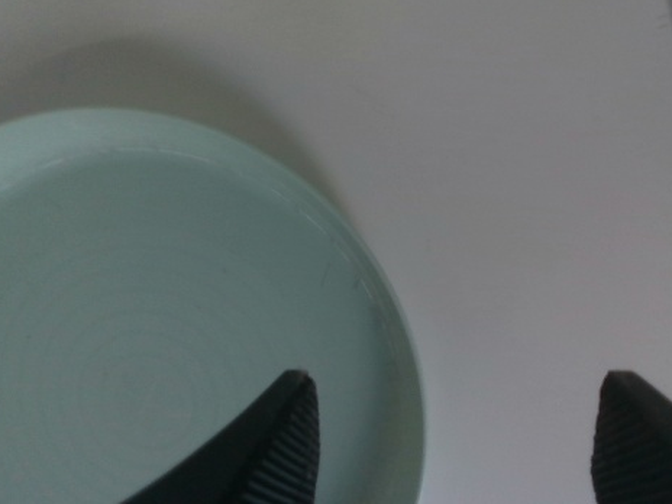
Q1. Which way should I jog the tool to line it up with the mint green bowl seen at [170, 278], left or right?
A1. Left.

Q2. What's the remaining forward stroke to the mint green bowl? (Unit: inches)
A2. 3.5 inches.

